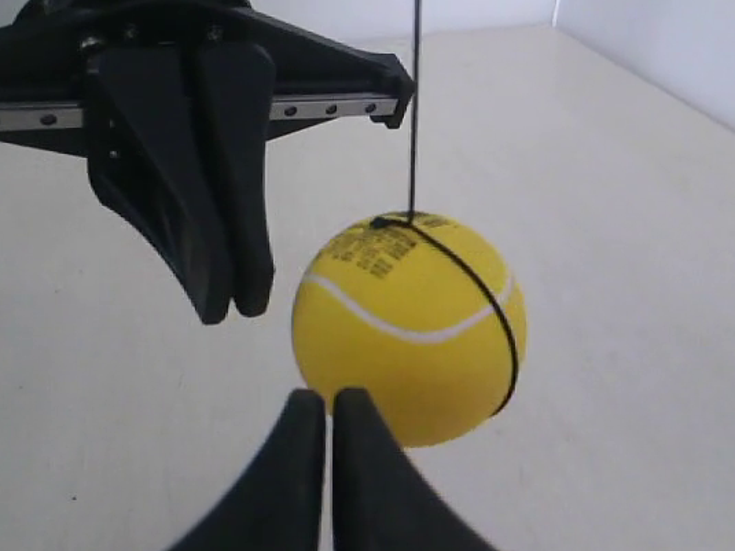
Which is at less depth: pixel <54, 278> or pixel <296, 480>? Use a full sentence.
Depth-wise, of pixel <54, 278> and pixel <296, 480>, the nearer is pixel <296, 480>.
Please tell me the depth of pixel <594, 498> as seen from the camera. Answer in m. Use a full sentence.
The camera is separated from pixel <594, 498> by 0.294 m.
Pixel <684, 99> — depth, in m? Use a full sentence.
From where the picture was taken, pixel <684, 99> is about 0.661 m away.
